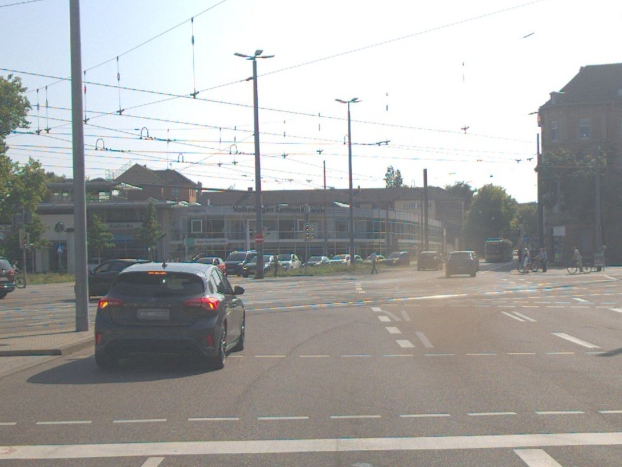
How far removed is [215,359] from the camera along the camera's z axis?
12422 mm

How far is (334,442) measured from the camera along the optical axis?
7.71 metres

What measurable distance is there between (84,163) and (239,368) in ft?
22.4

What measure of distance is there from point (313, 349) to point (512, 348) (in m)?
3.47

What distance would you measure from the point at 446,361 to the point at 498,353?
156 centimetres

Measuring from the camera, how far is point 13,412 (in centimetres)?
929

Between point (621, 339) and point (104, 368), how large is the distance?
1020 cm

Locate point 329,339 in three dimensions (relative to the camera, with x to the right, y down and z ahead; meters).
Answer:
(0.36, 1.94, 17.77)

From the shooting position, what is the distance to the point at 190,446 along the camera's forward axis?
24.6 feet

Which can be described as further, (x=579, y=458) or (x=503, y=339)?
(x=503, y=339)

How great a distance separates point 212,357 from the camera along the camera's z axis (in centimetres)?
1231

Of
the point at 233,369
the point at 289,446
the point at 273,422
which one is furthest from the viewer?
the point at 233,369

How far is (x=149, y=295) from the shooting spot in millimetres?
12093

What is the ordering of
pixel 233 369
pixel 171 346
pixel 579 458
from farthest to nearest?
pixel 233 369 → pixel 171 346 → pixel 579 458

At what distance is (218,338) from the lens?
12.2 metres

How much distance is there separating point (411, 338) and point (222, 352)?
6.48 metres

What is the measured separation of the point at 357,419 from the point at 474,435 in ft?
3.94

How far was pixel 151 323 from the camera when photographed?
12105 mm

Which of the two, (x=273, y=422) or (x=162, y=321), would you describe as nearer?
(x=273, y=422)

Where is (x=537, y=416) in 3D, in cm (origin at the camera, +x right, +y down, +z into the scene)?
(222, 172, 899)

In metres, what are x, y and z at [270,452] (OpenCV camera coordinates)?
(-0.32, 1.65, 7.27)

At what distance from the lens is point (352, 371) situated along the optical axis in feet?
42.0

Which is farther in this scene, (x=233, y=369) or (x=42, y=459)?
(x=233, y=369)
